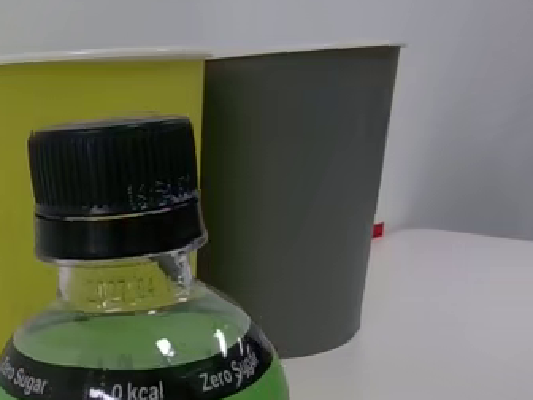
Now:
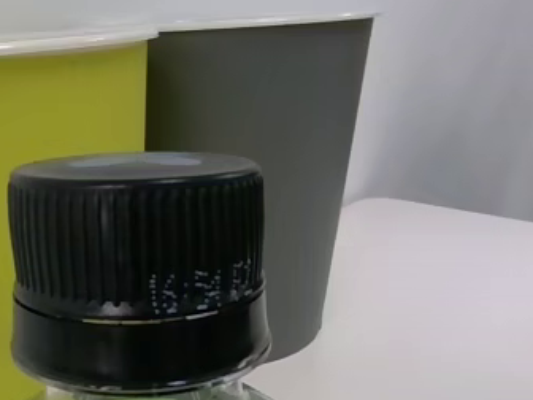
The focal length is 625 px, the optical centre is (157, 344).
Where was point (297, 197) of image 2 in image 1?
[333, 202]
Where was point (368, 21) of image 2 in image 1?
[395, 49]
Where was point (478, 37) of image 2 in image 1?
[515, 82]
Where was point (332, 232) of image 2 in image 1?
[366, 237]
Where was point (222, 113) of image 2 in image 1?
[267, 127]
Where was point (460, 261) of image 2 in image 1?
[495, 278]
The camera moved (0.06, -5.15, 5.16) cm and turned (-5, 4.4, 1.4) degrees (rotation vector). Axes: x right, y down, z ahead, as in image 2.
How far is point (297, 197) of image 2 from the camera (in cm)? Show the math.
Match in image 1: (333, 202)
Lens distortion: small
Without the rotation = (333, 202) rotated by (5, -4.4, -1.4) degrees = (282, 143)
Disparity in y = 143 − 197 = -54 px
Pixels from centre = 143 − 344 = -201 px
Depth = (focal length × move down − pixels from centre × move ahead) / disparity = (625 × (-5.15) − (-201) × 5.16) / (-54) = (-3218.75 − (-1037.16)) / (-54) = -2181.59 / (-54) = 40.4 cm
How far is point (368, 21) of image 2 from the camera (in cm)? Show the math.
Match in image 1: (395, 49)
Lens distortion: small
Without the rotation = (395, 49) rotated by (5, -4.4, -1.4) degrees = (343, -17)
Disparity in y = -17 − 21 = -38 px
Pixels from centre = -17 − 344 = -361 px
Depth = (focal length × move down − pixels from centre × move ahead) / disparity = (625 × (-5.15) − (-361) × 5.16) / (-38) = (-3218.75 − (-1862.76)) / (-38) = -1355.99 / (-38) = 35.7 cm
